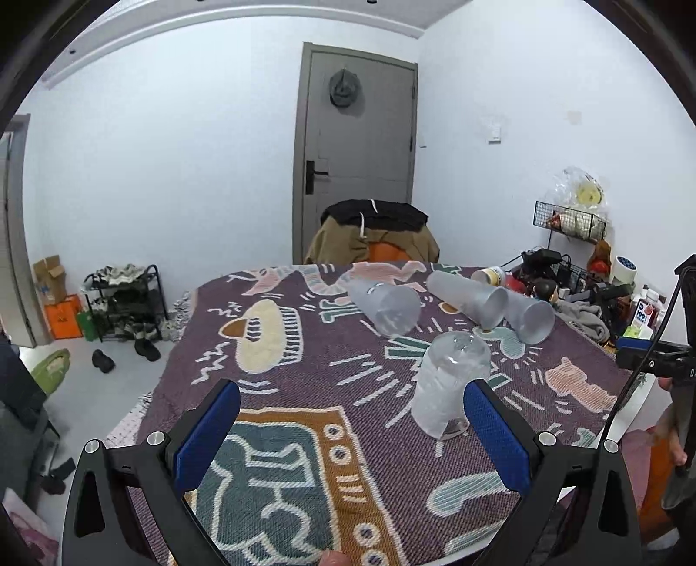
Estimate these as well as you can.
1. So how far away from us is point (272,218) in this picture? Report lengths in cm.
173.1cm
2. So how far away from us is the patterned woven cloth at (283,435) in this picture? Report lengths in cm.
24.8cm
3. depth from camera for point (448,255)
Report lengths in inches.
62.8in
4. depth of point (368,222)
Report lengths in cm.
123.3cm
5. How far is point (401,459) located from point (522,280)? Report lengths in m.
0.672m
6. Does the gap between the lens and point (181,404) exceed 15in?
no
